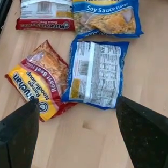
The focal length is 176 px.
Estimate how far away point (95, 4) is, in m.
0.336
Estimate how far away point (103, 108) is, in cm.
31.3
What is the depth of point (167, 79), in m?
0.339
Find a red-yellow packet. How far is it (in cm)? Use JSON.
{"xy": [39, 84], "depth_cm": 33.0}
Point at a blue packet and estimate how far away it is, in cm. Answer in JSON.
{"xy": [95, 73], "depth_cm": 32.0}
